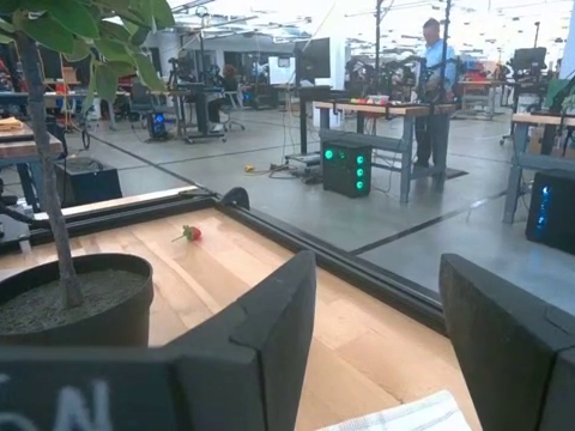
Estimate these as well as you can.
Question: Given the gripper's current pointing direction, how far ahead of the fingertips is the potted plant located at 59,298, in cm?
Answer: approx. 17.9 cm

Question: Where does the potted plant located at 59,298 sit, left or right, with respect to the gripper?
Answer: left

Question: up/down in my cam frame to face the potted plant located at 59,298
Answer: down

